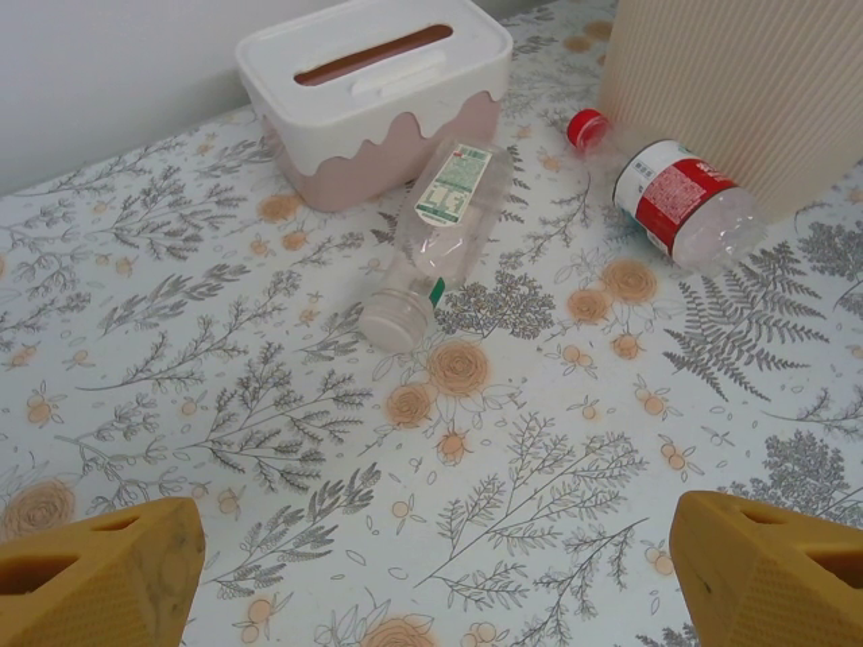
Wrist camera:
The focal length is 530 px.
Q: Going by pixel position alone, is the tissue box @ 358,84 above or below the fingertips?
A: Above
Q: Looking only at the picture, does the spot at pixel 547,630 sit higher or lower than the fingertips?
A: Lower
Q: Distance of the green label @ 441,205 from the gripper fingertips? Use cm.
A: Around 27.9 cm
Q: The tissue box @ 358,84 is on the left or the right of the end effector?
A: Left
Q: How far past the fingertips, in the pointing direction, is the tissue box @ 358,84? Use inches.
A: Around 13.2 in
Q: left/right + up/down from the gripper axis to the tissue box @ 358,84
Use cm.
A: 5.3 cm left; 6.5 cm up
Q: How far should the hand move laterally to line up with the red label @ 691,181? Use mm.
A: 170 mm right
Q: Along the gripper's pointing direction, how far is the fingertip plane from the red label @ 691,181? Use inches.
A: Around 11.3 in
